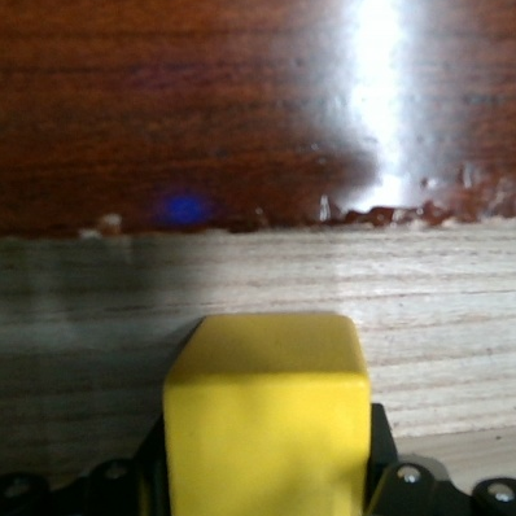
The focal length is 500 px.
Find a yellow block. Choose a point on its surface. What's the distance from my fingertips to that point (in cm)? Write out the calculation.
Where the fingertips would meet: pixel (280, 429), depth ~ 16.4 cm
Yellow block: pixel (267, 390), depth ~ 11.9 cm
Forward = object depth - fingertip depth = 11.9 - 16.4 = -4.5 cm
Right of the fingertips ~ 0.0 cm
Down from the fingertips ~ -2.6 cm
Total distance = sqrt(forward**2 + right**2 + down**2) = sqrt((-4.5)**2 + 0.0**2 + (-2.6)**2) = 5.2 cm
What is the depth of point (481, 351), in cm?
18.6
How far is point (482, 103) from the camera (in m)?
0.079
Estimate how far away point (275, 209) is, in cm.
7.6
